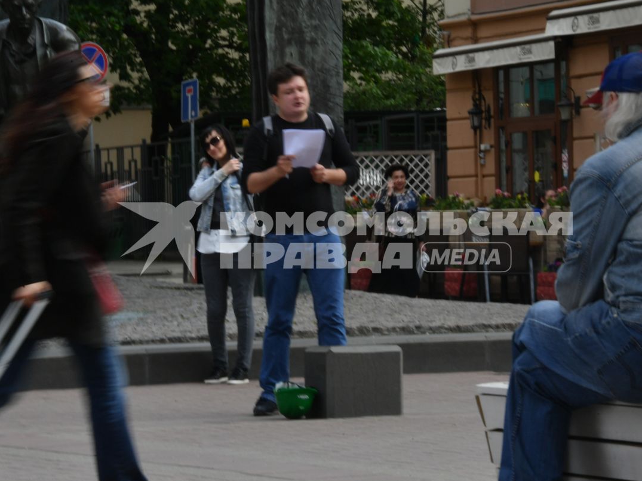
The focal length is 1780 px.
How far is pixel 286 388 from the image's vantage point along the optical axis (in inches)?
409

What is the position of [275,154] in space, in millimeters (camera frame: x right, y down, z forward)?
(-260, -485, 10090)

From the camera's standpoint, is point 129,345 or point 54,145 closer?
point 54,145

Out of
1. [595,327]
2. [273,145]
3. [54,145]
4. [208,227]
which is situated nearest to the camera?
[595,327]

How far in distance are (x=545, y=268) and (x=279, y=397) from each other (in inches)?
352

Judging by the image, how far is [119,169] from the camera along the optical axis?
3280cm

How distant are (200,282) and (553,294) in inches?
153

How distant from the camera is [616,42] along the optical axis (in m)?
30.0

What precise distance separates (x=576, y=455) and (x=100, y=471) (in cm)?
206

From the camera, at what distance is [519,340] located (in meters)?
5.26

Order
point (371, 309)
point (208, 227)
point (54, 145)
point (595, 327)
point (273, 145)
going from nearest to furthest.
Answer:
point (595, 327) → point (54, 145) → point (273, 145) → point (208, 227) → point (371, 309)

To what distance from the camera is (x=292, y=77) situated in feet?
33.0

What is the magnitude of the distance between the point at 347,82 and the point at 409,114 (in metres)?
4.41

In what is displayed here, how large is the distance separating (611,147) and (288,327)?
5351 millimetres

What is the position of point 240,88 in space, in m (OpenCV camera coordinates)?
(-1.85, -3.51, 40.93)

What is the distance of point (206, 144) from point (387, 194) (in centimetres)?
894

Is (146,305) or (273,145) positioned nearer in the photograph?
(273,145)

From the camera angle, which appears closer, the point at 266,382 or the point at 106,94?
the point at 106,94

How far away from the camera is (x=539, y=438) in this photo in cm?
525

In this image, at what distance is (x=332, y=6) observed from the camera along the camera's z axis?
54.1 ft

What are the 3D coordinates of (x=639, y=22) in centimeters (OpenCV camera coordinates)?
(516, -352, 2877)

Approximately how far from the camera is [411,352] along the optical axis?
1380 centimetres

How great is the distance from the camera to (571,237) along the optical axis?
5.26 meters
